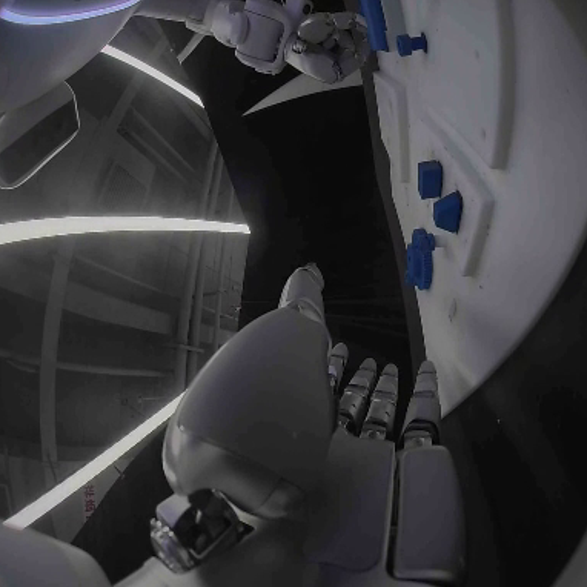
(1) Pick the farther one: the point at [470, 349] or the point at [403, 154].
A. the point at [403, 154] B. the point at [470, 349]
Solution: A.
(2) need distance the point at [470, 349] to the point at [467, 225]
A. 0.12 m B. 0.07 m
Solution: B.
(3) What's farther from the viewpoint: the point at [401, 137] or the point at [467, 225]?
A. the point at [467, 225] B. the point at [401, 137]
Solution: B.
